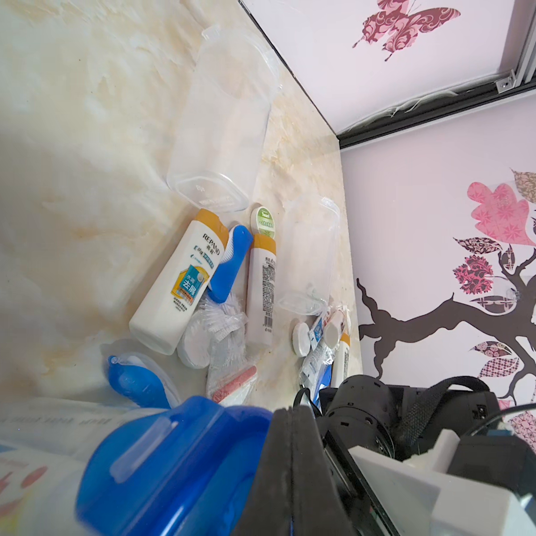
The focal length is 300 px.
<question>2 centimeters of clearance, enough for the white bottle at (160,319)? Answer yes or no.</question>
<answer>No</answer>
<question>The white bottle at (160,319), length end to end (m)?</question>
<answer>0.117 meters</answer>
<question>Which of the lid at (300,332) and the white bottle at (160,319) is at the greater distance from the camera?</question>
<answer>The lid</answer>
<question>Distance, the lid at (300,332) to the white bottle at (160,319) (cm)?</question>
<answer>25.7 centimeters</answer>
